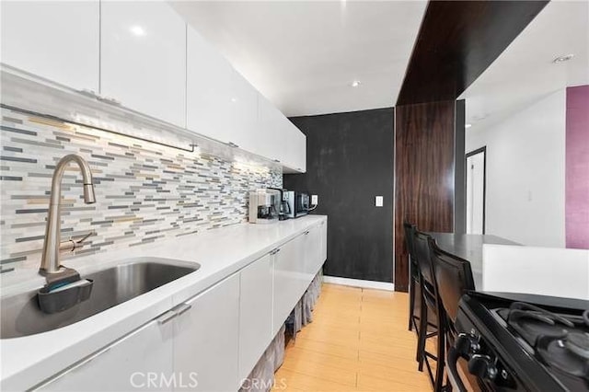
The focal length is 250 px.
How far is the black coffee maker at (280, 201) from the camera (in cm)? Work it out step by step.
Edge pixels: (275, 187), (286, 219)
Real size ≈ 38.7 cm
Apparent size = √((286 - 275)² + (219 - 187)²) = 34 px
Distance = focal length × real size / apparent size = 250 × 38.7 / 34 = 284.6 cm
